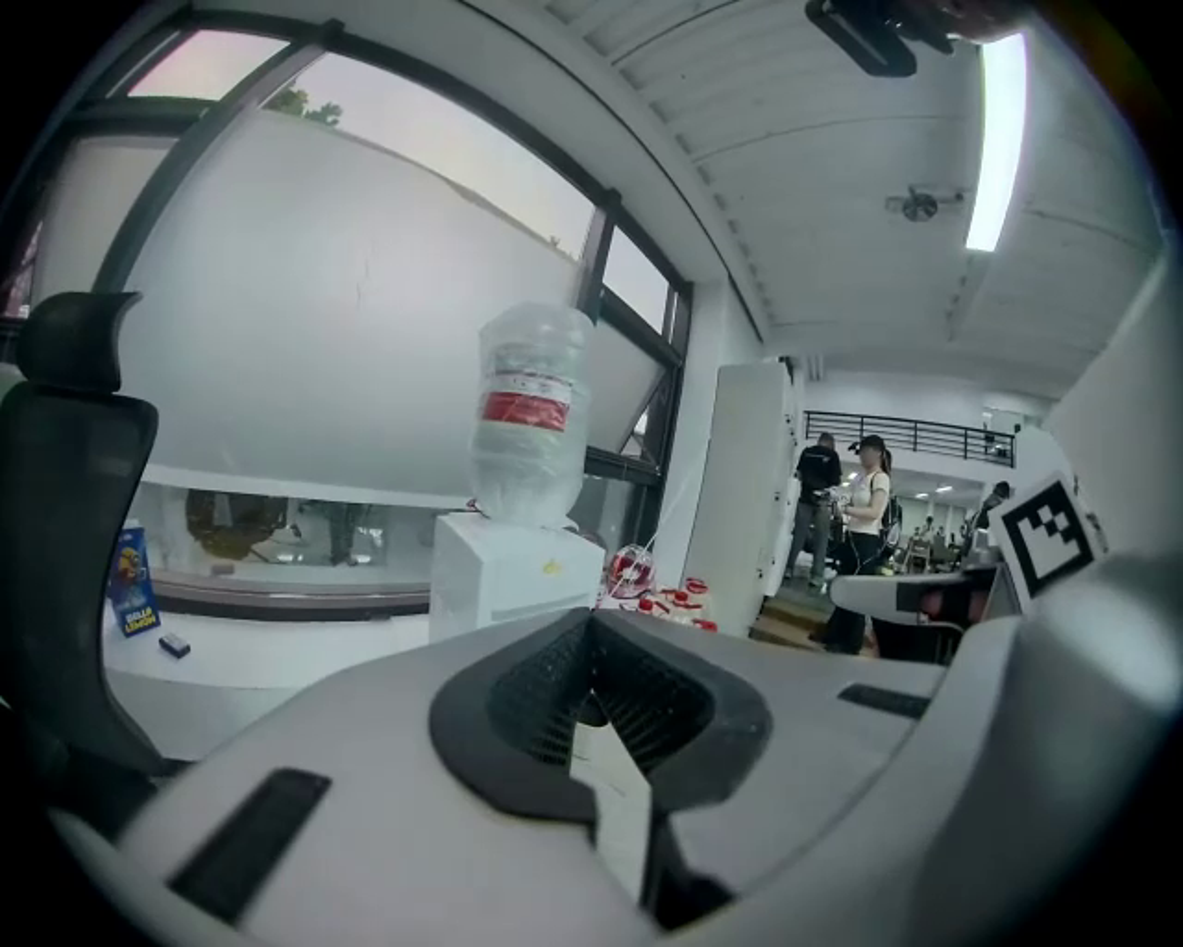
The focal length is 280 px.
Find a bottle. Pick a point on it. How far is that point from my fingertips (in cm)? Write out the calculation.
Where the fingertips would meet: pixel (608, 601), depth ≈ 11.0 cm
Bottle: pixel (527, 452), depth ≈ 49.9 cm
Ahead = object depth - fingertip depth = 49.9 - 11.0 = 38.9 cm
Right of the fingertips ≈ -12.0 cm
Down from the fingertips ≈ -9.2 cm
Distance = √(ahead² + right² + down²) = √(38.9² + (-12.0)² + (-9.2)²) = 41.7 cm
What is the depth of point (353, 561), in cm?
77.0
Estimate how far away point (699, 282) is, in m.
1.786
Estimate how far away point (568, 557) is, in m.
0.534
